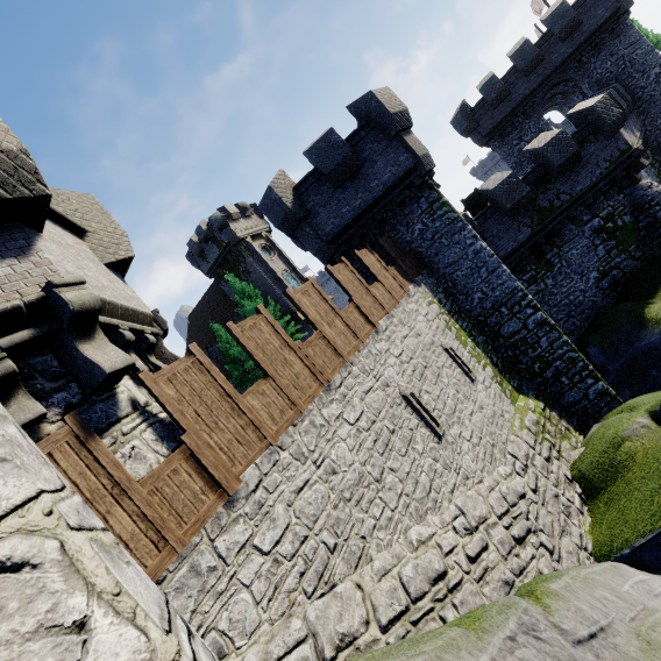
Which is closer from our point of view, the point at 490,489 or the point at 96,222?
the point at 96,222

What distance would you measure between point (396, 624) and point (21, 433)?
6252 mm

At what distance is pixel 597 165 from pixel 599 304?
23.1 feet

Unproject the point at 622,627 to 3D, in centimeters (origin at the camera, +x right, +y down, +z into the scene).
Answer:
(341, 347, 446)

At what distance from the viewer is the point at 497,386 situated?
13218 millimetres

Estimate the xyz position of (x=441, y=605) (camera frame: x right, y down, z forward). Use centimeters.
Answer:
(186, 458, 636)

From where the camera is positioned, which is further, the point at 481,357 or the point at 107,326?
the point at 481,357

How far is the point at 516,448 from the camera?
448 inches

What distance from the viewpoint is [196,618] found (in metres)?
4.53

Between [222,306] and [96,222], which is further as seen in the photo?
[222,306]

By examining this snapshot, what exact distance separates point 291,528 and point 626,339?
59.0 ft

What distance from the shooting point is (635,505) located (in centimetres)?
991

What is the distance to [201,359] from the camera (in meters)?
6.31

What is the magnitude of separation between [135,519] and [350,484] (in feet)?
11.9

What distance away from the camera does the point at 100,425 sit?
4.94 m

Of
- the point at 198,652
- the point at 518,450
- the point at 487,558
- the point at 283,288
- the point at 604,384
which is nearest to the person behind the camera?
the point at 198,652

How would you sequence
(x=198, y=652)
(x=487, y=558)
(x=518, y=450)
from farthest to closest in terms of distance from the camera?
(x=518, y=450)
(x=487, y=558)
(x=198, y=652)

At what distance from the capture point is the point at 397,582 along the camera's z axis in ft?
20.5

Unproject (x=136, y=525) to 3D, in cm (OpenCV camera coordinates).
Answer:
(-235, 236, 463)

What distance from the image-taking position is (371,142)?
14.3m

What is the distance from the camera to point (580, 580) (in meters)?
5.09

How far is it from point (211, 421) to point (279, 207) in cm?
1070

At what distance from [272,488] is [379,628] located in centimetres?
250
